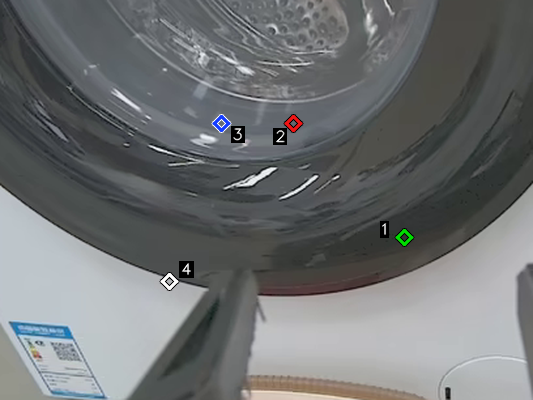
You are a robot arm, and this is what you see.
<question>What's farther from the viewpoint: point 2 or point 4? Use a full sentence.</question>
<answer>Looking at point 2 and point 4, the one further back is point 4.</answer>
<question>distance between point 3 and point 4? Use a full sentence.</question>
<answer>Between point 3 and point 4, the distance is 16.4 centimeters.</answer>
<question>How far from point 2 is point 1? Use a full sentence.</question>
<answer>The vector from point 1 to point 2 has a length of 11.2 centimeters.</answer>
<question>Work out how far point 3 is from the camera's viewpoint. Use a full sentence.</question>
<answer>The picture puts point 3 at a depth of 48.0 centimeters.</answer>
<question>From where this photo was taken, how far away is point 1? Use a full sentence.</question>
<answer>Seen from the camera, point 1 lies at a depth of 42.6 centimeters.</answer>
